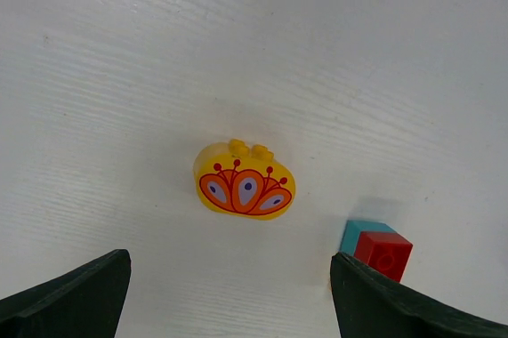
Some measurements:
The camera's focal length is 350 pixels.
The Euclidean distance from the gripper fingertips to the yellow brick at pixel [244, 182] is 7.2 centimeters.
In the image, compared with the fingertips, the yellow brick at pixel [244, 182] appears higher.
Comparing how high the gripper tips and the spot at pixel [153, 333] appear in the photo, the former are higher.
